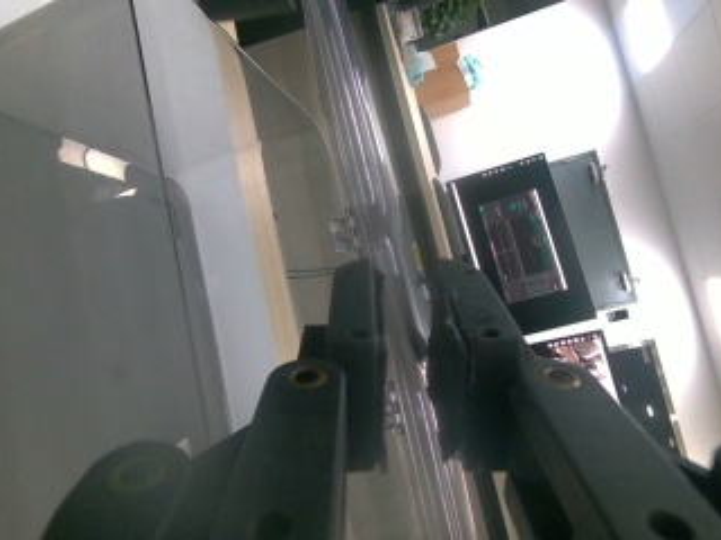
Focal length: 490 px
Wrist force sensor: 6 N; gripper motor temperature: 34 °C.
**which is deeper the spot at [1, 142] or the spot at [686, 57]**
spot at [686, 57]

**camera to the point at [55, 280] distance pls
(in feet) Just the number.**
0.7

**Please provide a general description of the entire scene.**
The view is tilted sideways and shows two dark gripper jaws in the foreground, positioned around the edge of a transparent, clear plastic-like object. A smooth grey translucent surface fills the left side. On the right, lit screens, a brown box and some green foliage appear against a bright white wall.

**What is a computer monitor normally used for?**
Displaying visual output from a computer.

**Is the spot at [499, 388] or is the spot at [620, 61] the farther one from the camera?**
spot at [620, 61]

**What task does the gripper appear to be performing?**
Apparently gripping or handling a transparent object.

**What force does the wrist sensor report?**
6 N.

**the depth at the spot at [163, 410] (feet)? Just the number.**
0.8

